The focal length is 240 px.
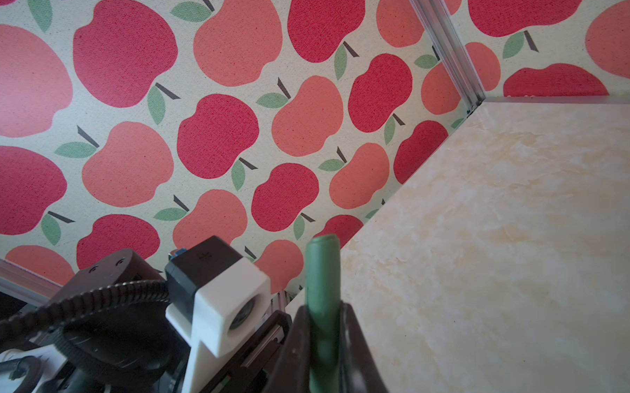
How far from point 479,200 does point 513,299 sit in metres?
0.169

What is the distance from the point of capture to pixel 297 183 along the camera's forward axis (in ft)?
1.943

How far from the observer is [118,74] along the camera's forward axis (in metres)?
0.439

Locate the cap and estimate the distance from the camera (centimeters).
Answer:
[322, 267], 9.4 centimeters

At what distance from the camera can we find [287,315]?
0.197 meters

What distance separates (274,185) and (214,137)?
168 mm

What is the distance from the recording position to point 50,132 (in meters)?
0.450

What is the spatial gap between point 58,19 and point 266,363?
598 mm

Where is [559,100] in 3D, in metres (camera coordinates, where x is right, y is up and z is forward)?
(0.468, 0.172, 0.418)

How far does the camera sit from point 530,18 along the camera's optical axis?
15.11 inches

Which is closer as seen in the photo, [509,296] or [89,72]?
[509,296]

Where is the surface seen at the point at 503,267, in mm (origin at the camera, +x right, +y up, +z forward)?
(267, -94, 326)

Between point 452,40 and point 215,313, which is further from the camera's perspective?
point 452,40

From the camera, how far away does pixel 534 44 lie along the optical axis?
408 mm

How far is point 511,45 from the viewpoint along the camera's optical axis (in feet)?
1.452

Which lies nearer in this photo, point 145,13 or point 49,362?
point 49,362

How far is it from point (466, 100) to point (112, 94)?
821 millimetres

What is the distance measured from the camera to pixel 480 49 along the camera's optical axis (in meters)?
0.503
